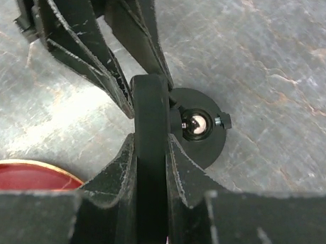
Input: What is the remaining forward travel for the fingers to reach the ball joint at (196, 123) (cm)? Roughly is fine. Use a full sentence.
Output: The gripper's remaining advance to be level with the ball joint at (196, 123) is 12 cm.
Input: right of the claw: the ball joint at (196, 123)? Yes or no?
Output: Yes.
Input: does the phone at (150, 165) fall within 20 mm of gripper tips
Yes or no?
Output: No.
